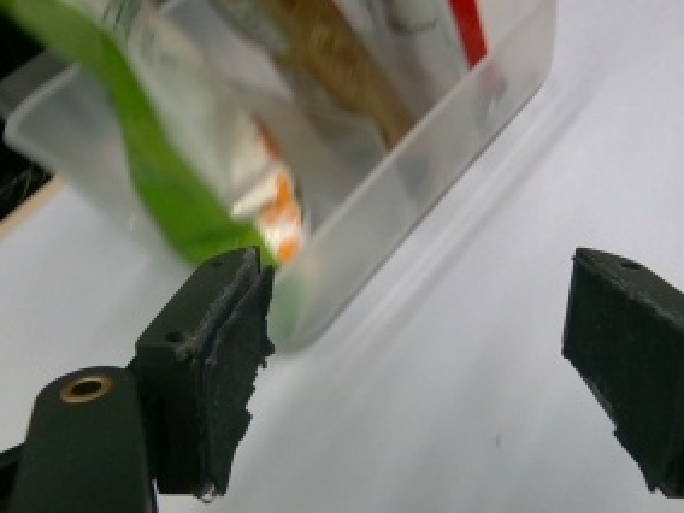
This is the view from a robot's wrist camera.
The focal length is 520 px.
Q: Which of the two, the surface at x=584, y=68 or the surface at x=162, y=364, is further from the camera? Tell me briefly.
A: The farther one is the surface at x=584, y=68.
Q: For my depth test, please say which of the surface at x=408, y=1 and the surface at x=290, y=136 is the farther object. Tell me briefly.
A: The farther one is the surface at x=290, y=136.
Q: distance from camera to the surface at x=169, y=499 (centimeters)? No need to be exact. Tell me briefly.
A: I'd say 20 cm.
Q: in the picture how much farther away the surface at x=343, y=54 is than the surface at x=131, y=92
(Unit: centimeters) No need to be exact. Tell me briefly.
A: 3 cm behind.
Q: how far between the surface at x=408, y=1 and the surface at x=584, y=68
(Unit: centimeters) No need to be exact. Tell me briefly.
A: Around 13 cm.
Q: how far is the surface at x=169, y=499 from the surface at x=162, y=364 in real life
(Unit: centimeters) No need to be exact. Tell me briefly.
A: Close to 16 cm.
